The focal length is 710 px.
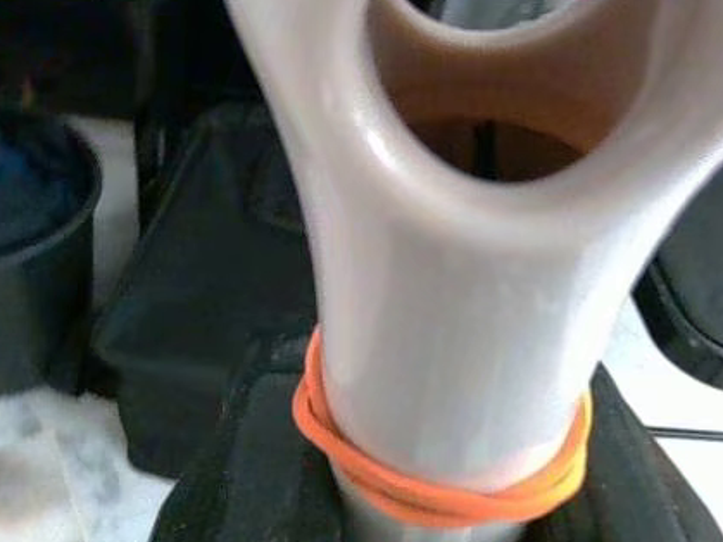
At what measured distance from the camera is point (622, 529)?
6.1 centimetres

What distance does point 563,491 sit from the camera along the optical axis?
0.06 metres

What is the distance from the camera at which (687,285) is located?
640 millimetres

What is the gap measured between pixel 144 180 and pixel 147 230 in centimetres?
14.8

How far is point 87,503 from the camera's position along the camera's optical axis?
0.81 meters

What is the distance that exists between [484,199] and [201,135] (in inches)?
37.51

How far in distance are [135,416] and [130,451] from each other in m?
0.09

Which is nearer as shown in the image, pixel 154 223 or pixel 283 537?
pixel 283 537

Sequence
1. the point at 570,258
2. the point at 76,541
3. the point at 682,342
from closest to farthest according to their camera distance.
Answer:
the point at 570,258 → the point at 682,342 → the point at 76,541

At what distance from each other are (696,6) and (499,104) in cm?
1.8

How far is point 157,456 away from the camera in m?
0.82

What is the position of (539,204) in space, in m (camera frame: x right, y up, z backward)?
(0.014, 0.005, -0.056)

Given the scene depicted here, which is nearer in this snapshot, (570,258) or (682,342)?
(570,258)

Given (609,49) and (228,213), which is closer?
(609,49)

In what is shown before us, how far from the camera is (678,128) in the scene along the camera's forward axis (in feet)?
0.19

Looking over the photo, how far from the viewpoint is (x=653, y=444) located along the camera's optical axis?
72mm

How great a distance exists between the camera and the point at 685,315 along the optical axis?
61.8 cm

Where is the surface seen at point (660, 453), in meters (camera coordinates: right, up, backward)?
(0.030, -0.018, -0.071)

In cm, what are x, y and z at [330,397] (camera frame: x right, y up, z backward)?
(-0.3, -1.1, -6.0)

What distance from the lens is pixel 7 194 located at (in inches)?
30.78

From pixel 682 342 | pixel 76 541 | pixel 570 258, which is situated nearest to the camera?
pixel 570 258

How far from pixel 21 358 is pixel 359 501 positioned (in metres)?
0.88
